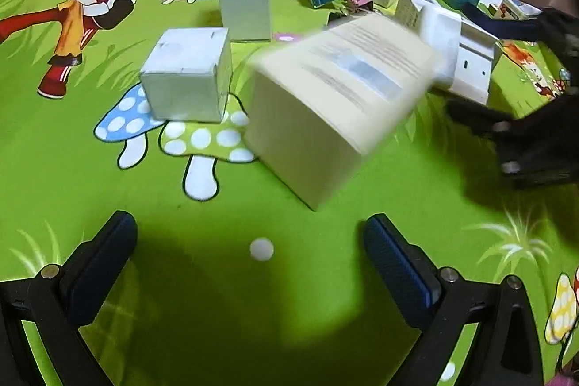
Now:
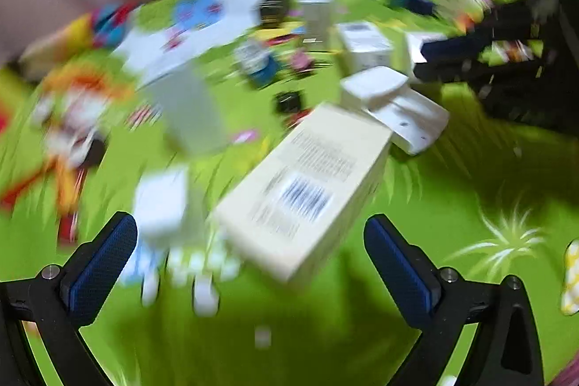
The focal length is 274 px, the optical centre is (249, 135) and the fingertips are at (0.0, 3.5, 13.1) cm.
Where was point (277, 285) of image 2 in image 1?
[292, 193]
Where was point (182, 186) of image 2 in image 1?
[224, 40]
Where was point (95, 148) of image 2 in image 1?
[117, 9]
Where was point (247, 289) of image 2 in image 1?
[254, 184]
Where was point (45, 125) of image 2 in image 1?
out of view
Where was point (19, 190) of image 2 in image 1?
[19, 23]
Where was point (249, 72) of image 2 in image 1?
out of view
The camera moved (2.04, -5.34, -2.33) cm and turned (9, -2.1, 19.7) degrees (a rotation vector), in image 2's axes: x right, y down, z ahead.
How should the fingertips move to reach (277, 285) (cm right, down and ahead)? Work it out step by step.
Same point in image 1: (292, 193)
Lens distortion: too large to triangulate
Depth by eye ≈ 14.2 cm
Right of the camera ≈ 1.6 cm
Down from the camera ≈ 8.8 cm
Offset = (right, down, depth) - fingertips = (1.6, 8.8, 14.2) - (0.0, 3.5, 13.1) = (1.6, 5.3, 1.1) cm
Between the fingers? no
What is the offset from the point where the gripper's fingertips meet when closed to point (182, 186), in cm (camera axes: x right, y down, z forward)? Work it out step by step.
Same point in image 1: (224, 40)
Lens distortion: small
With the camera's turn undone = (224, 40) rotated by (-9, 2.1, -19.7) degrees = (213, 97)
Disparity in y = 97 - 186 = -89 px
Pixels from centre = 97 - 135 = -38 px
Depth = (focal length * move down - pixels from centre * move ahead) / disparity = (274 * (-5.34) - (-38) * (-2.33)) / (-89) = (-1463.16 - 88.54) / (-89) = -1551.7 / (-89) = 17.4 cm
Right of the camera ≈ -4.4 cm
Down from the camera ≈ 3.4 cm
Offset = (right, down, depth) - fingertips = (-4.4, 3.4, 17.4) - (0.0, 3.5, 13.1) = (-4.4, -0.1, 4.3) cm
Between the fingers? no
